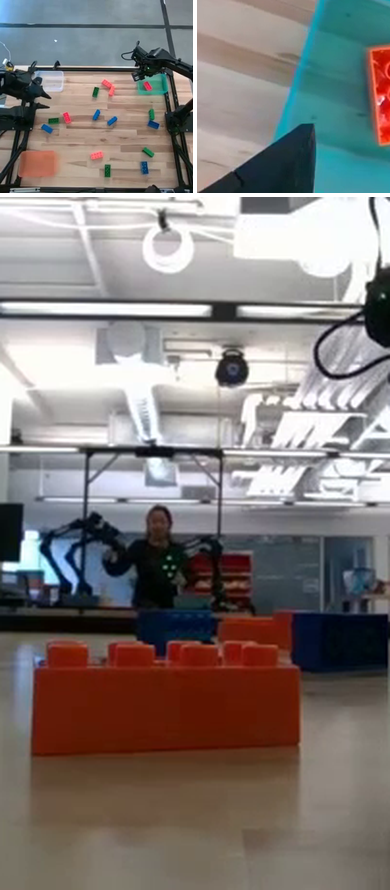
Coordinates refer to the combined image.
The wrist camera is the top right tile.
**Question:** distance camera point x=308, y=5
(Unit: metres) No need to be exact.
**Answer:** About 0.25 m from the camera.

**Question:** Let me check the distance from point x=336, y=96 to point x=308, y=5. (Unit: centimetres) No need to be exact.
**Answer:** They're about 7 cm apart.

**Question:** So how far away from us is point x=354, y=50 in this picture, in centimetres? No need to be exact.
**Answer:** About 26 cm from the camera.

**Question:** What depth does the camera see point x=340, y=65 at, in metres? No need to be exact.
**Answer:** Around 0.26 m.

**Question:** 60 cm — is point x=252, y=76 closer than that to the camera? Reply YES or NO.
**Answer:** YES

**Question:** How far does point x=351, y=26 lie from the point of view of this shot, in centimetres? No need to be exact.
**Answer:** I'd estimate 25 cm.

